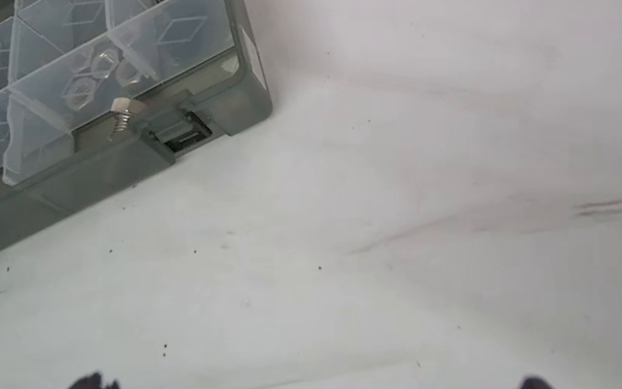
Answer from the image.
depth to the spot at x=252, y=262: 280 mm
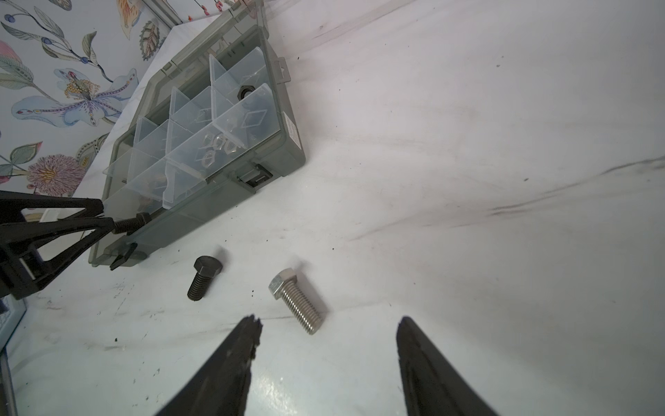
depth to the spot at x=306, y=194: 237 mm
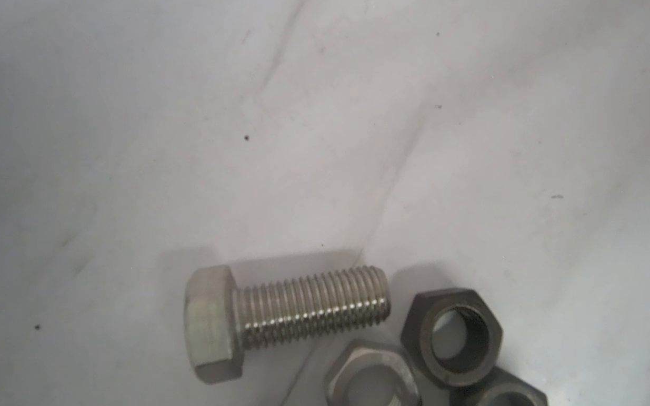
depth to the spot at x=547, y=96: 115 mm
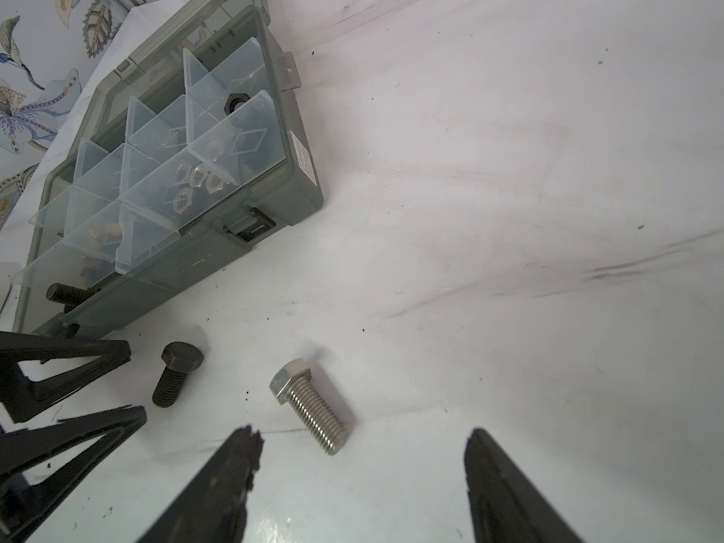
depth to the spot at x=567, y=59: 203 mm
